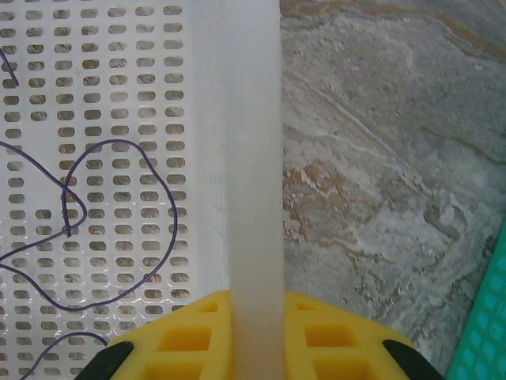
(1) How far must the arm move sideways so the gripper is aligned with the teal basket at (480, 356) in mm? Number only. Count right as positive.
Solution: 112
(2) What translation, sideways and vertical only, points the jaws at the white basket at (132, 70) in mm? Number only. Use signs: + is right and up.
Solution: (-69, 59)
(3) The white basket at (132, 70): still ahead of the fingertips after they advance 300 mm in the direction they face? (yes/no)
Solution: no
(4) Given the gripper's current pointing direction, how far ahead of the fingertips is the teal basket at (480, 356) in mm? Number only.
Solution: 33
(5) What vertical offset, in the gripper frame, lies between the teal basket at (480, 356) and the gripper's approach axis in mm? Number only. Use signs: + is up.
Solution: -68
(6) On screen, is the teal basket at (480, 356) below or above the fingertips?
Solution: below
